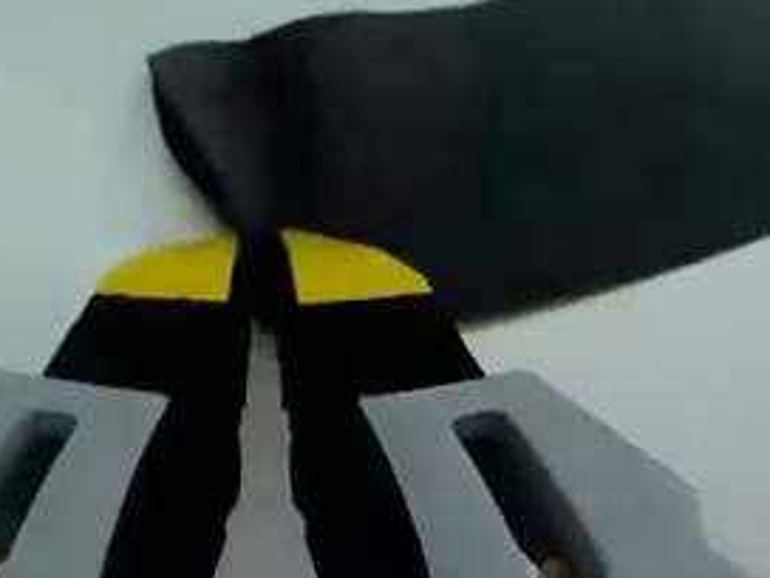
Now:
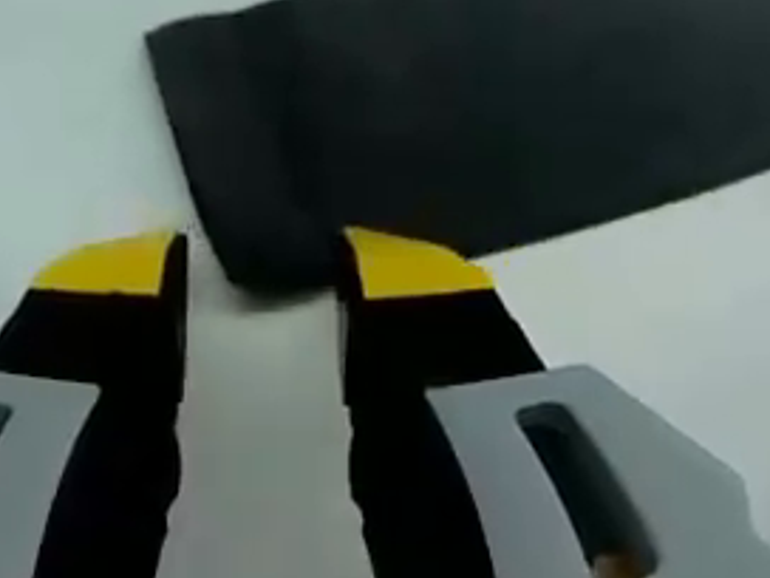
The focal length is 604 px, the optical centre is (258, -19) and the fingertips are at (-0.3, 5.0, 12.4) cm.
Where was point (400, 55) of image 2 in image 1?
[422, 87]
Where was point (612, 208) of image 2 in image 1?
[642, 263]
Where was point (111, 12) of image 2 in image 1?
[114, 31]
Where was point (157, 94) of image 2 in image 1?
[163, 119]
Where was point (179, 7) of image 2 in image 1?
[183, 30]
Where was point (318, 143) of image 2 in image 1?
[329, 185]
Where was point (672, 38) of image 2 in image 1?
[708, 76]
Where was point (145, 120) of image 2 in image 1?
[153, 144]
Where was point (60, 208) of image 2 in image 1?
[71, 229]
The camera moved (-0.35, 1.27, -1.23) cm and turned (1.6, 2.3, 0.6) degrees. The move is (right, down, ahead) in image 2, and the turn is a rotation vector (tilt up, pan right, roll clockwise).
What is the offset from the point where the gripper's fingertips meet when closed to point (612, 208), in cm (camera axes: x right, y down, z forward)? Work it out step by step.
In image 1: (642, 263)
Lens distortion: too large to triangulate
Estimated depth ≈ 13.4 cm
Right of the camera ≈ 9.6 cm
Down from the camera ≈ 6.1 cm
From the fingertips = (right, down, depth) - fingertips = (9.6, 6.1, 13.4) - (-0.3, 5.0, 12.4) = (9.9, 1.1, 1.0) cm
Between the fingers? no
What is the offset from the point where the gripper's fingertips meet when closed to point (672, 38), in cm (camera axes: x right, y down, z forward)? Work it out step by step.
In image 1: (708, 76)
Lens distortion: too large to triangulate
Estimated depth ≈ 18.3 cm
Right of the camera ≈ 15.2 cm
Down from the camera ≈ 2.1 cm
From the fingertips = (right, down, depth) - fingertips = (15.2, 2.1, 18.3) - (-0.3, 5.0, 12.4) = (15.5, -2.9, 5.9) cm
Between the fingers? no
